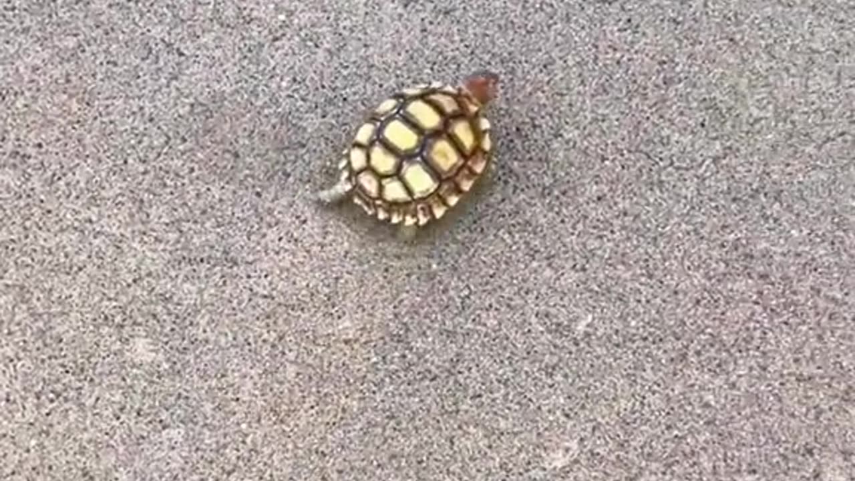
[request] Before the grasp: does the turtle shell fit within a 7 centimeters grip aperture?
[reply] Yes
